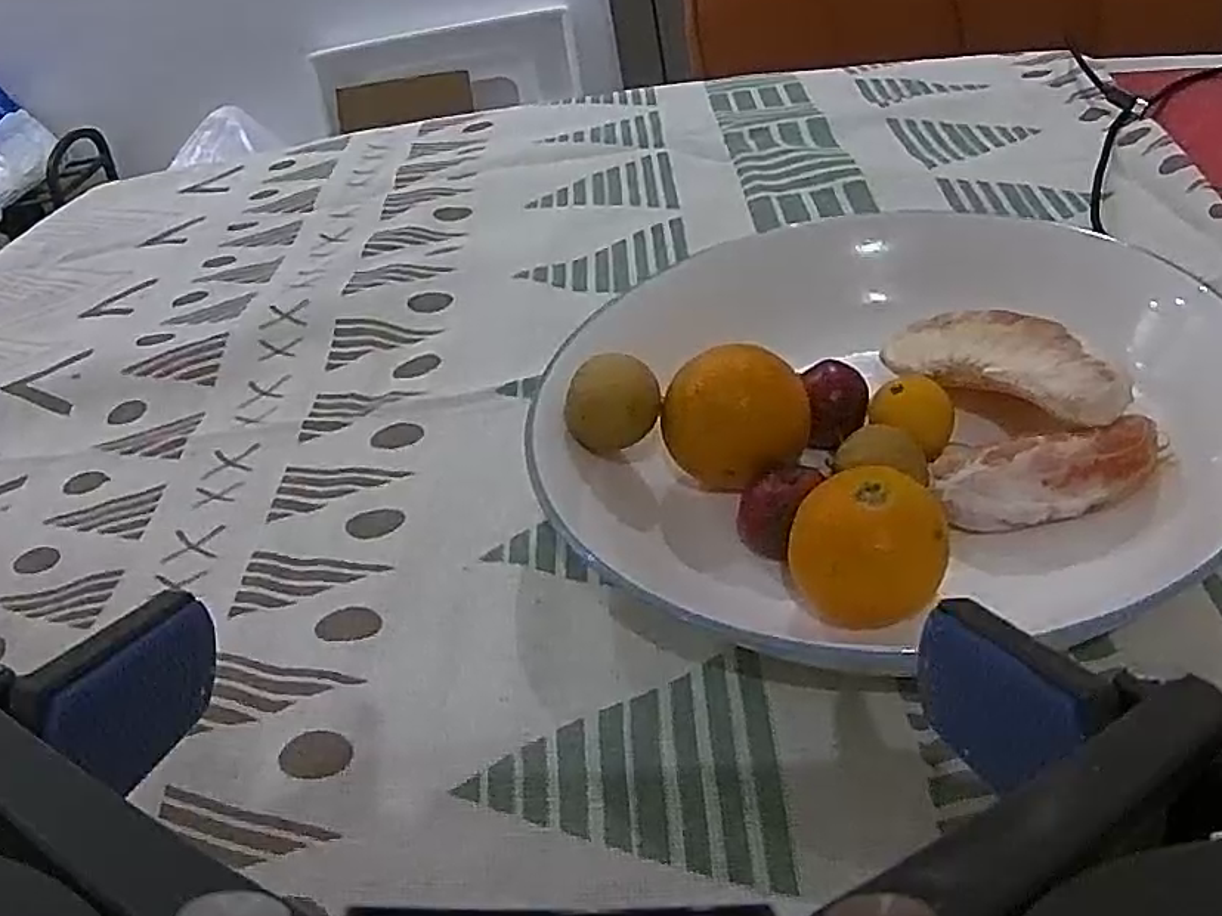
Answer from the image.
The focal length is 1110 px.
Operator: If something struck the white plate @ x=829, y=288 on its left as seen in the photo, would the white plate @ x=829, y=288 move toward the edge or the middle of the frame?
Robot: The edge.
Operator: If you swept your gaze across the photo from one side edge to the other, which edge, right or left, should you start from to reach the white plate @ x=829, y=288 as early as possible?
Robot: Right.
